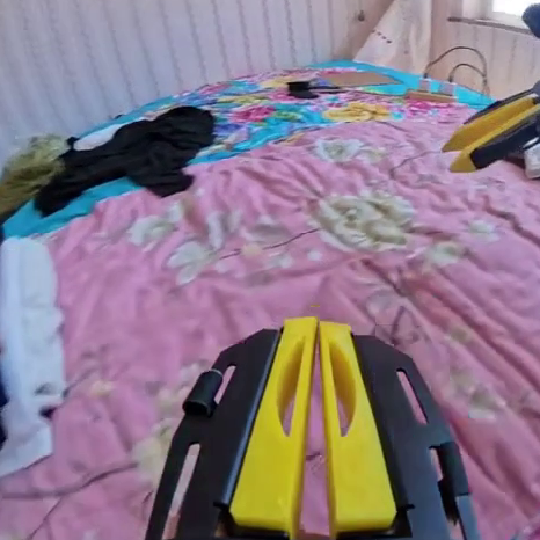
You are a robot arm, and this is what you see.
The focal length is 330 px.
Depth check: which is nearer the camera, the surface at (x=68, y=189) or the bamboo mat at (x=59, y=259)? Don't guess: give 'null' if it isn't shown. null
Can you tell how far the surface at (x=460, y=230) is from the camera? I need it in m. 0.419
At which pixel can you see a crumpled black garment, and how far away, in m? Don't guess: give 'null' if it isn't shown. (x=135, y=151), 0.836 metres
The surface at (x=494, y=46) to the pink floral quilt at (x=413, y=272), how far? I need it in m. Don't guess: give 'null' if it isn't shown. 1.758
